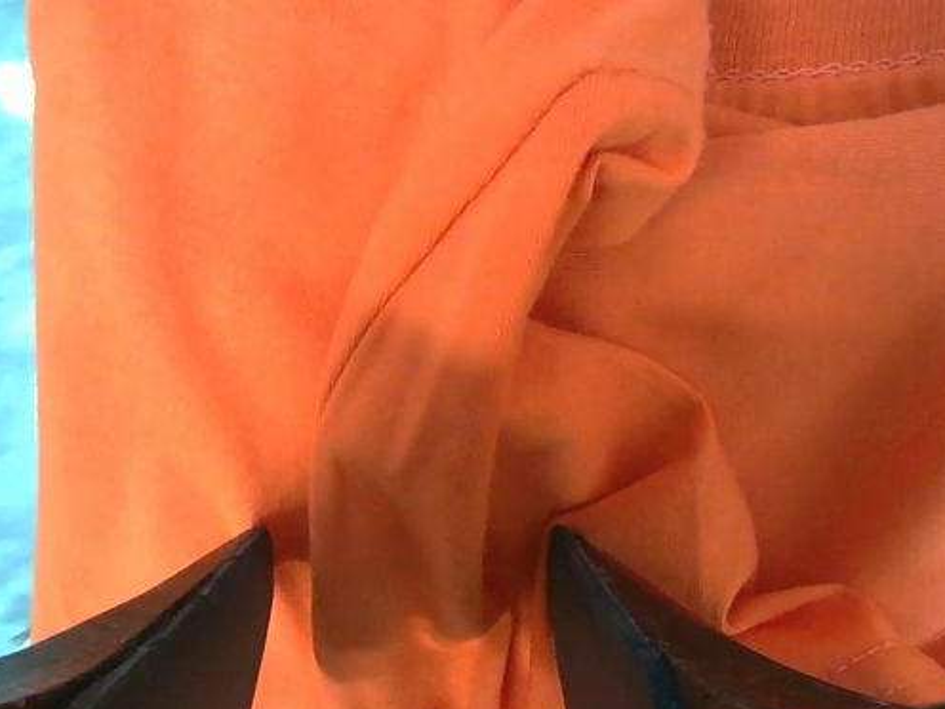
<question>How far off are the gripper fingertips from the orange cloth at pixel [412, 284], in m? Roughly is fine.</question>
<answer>0.05 m.</answer>
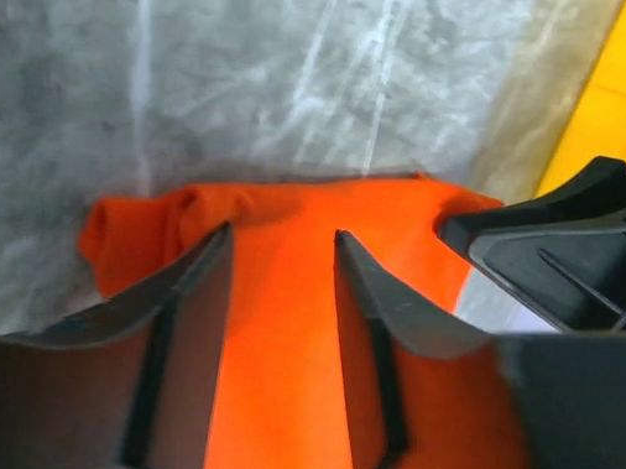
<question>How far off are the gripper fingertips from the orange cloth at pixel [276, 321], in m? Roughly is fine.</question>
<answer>0.05 m.</answer>
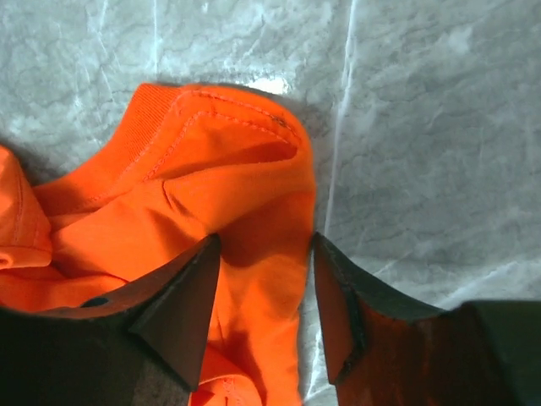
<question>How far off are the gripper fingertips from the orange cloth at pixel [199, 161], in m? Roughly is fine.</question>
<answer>0.05 m.</answer>
